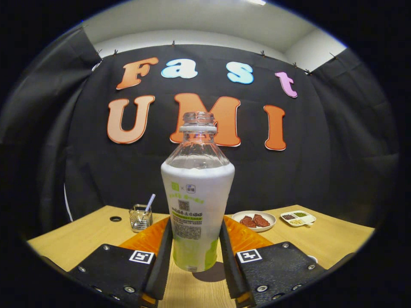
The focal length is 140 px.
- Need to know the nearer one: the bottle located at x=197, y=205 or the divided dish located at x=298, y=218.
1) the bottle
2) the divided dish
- 1)
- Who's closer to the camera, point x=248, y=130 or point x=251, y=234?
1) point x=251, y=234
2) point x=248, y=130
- 1)
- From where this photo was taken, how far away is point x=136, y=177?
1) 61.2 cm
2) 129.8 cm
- 1)
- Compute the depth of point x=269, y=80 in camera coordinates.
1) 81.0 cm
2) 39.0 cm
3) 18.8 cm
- 1)
